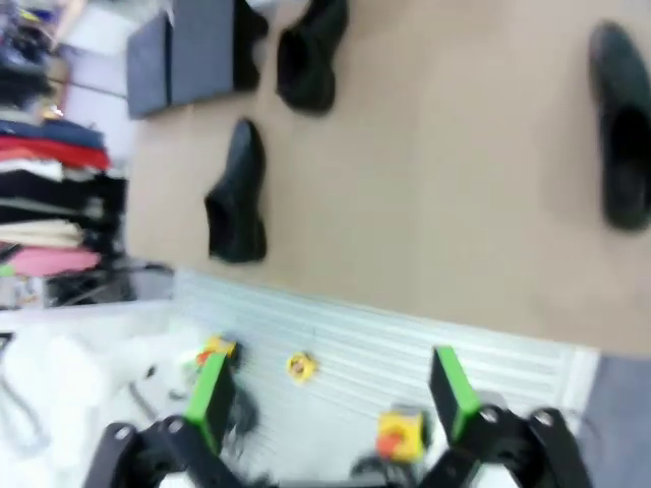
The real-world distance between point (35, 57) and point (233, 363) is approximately 6485 mm.
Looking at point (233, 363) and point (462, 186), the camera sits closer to point (462, 186).
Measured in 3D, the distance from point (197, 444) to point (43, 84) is 2134 mm.
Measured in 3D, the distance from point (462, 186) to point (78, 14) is 3818 mm.
